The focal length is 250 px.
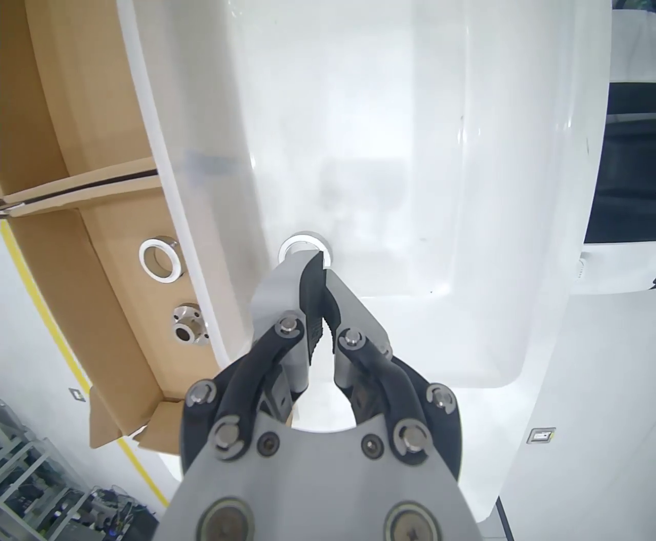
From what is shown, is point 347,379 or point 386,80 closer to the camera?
point 347,379

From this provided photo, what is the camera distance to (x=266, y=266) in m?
0.236

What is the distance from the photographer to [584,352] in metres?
0.917

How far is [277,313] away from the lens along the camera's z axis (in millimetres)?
93

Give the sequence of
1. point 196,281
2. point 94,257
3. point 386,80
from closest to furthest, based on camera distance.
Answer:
point 196,281, point 386,80, point 94,257

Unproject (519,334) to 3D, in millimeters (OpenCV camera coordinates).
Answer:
(182, 55, 215)

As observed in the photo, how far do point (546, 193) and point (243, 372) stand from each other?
24.7cm

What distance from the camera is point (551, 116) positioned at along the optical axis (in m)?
0.162

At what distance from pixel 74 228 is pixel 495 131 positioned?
0.418 metres

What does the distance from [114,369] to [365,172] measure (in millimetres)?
383

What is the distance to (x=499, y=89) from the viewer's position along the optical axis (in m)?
0.162

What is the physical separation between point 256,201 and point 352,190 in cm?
8.5

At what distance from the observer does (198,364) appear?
0.318 meters

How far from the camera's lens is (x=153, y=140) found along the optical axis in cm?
12.2

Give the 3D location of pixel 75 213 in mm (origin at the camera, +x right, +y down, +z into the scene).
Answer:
(-273, -67, 257)

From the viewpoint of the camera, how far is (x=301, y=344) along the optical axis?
0.085 meters

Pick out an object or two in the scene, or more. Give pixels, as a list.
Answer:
- silver metal ring [292,242]

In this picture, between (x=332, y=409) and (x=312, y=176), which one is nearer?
(x=312, y=176)
